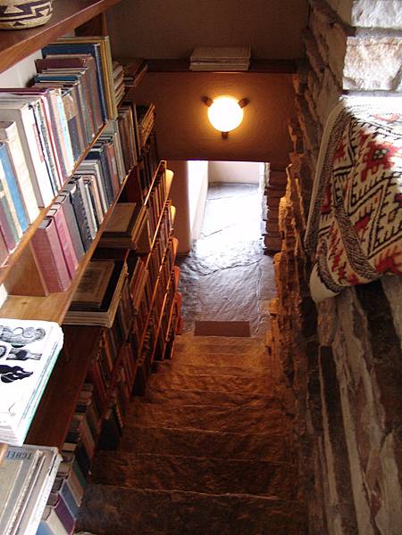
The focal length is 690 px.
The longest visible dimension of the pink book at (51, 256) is 0.25 m.
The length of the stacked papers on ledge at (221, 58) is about 0.30 m.
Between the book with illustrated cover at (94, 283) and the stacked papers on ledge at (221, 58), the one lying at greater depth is the stacked papers on ledge.
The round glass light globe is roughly 0.19 m across.
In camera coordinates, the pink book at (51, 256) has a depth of 2.32 m.
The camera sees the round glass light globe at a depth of 3.73 m.
